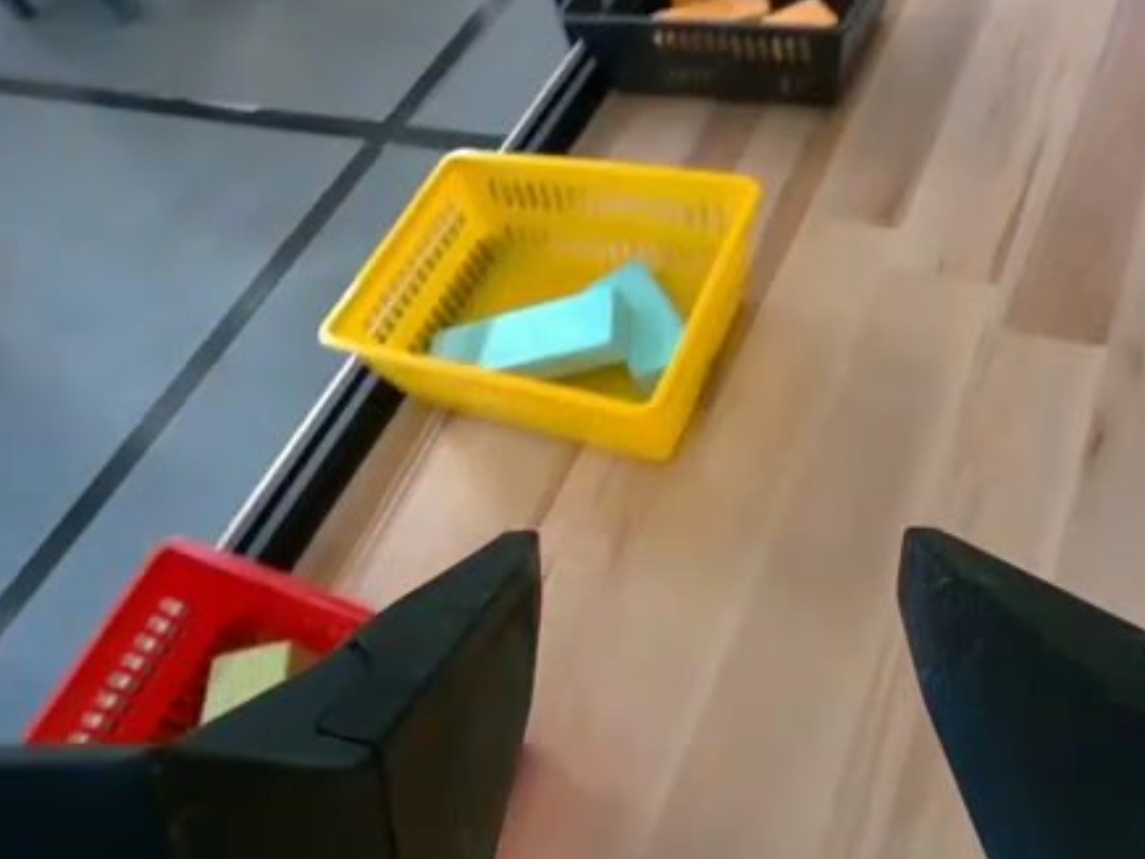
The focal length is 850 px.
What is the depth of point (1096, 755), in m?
0.07
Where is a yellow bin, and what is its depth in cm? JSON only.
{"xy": [518, 229], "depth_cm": 40.4}
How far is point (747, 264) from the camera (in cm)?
38.0
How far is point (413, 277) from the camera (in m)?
0.38
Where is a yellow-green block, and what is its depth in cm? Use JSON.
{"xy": [248, 668], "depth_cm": 29.2}
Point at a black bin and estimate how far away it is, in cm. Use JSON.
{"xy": [728, 61], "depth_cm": 41.8}
